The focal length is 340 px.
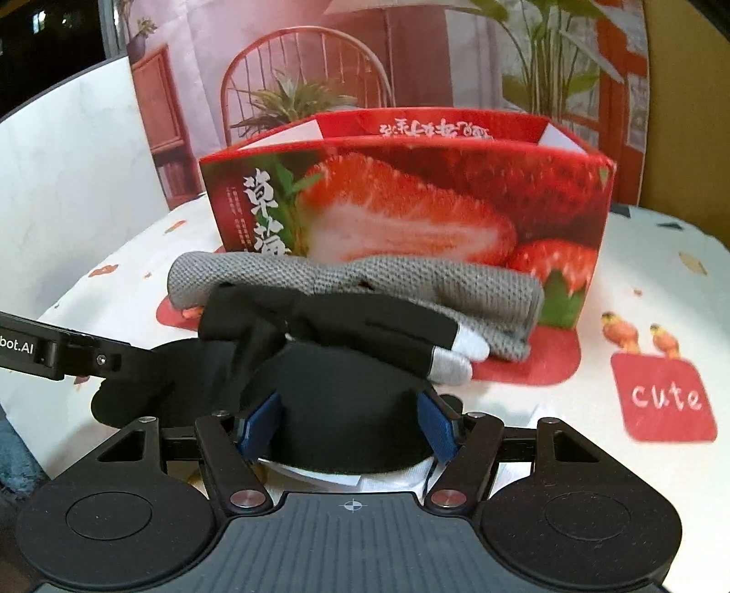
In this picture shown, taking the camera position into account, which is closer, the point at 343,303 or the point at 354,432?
the point at 354,432

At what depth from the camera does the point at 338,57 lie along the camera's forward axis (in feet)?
1.66

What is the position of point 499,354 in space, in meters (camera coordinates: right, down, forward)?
(0.093, 0.021, 0.198)

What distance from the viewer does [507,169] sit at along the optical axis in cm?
16.7

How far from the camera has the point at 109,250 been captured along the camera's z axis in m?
1.00

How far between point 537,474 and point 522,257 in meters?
0.17

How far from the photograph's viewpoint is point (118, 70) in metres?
0.70

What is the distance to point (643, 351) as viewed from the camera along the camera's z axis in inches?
7.33

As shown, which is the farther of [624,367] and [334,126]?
[334,126]

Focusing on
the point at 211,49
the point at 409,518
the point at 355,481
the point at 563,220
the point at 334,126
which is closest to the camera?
the point at 409,518

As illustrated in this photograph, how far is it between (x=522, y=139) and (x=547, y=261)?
22.2 centimetres

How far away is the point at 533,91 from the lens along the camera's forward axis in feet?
1.41

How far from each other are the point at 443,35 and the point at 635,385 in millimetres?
596

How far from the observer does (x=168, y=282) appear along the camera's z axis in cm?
26.2

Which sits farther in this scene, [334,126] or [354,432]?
[334,126]

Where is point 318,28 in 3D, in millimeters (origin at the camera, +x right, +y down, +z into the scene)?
(-60, -557, 472)

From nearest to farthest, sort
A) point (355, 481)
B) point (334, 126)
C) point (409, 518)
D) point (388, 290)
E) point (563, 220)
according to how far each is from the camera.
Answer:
point (409, 518) < point (355, 481) < point (563, 220) < point (388, 290) < point (334, 126)

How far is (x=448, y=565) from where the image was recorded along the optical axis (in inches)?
1.62

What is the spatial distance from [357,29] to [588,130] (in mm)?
454

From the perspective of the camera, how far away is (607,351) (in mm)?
195

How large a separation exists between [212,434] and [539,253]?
205mm

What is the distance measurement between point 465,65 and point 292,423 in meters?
0.62

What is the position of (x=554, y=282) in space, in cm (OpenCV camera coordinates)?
(13.7, -2.6, 19.9)
